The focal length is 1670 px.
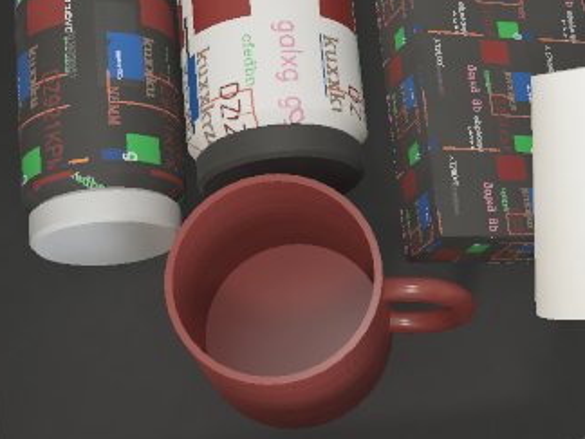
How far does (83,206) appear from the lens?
0.704 meters

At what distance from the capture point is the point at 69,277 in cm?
76.7

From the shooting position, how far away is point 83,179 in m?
0.706

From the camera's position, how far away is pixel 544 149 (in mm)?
653

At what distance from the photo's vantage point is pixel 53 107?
719 millimetres

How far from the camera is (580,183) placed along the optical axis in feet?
2.092
